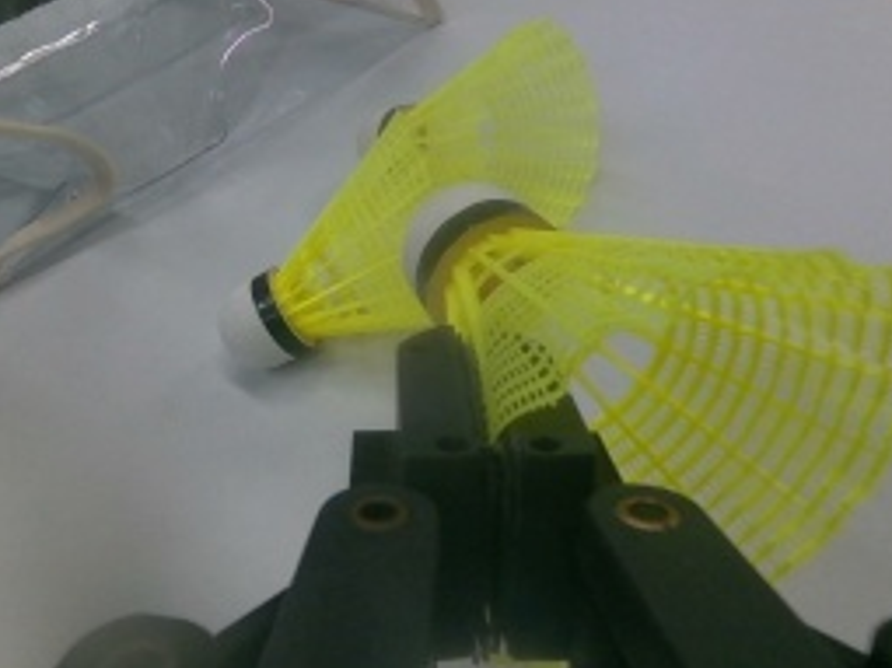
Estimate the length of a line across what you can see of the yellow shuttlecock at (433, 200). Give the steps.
Real span ~ 14.6 cm
Edge pixels: (229, 349), (594, 84)
Apparent span = sqrt((594 - 229)**2 + (349 - 84)**2) = 451 px
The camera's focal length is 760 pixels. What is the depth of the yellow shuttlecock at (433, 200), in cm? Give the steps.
Depth = focal length * real span / apparent span = 760 * 14.6 / 451 = 24.6 cm
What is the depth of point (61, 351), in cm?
25.6
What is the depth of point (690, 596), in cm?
6.1
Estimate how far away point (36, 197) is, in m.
0.322
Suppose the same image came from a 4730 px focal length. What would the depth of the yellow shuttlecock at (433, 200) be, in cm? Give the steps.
Depth = focal length * real span / apparent span = 4730 * 14.6 / 451 = 153.1 cm
